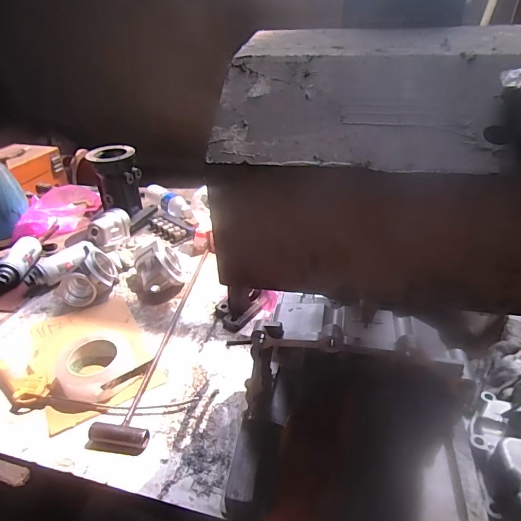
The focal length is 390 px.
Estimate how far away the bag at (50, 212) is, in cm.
113.4
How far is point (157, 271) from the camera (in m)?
0.817
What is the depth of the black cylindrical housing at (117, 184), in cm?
106.4
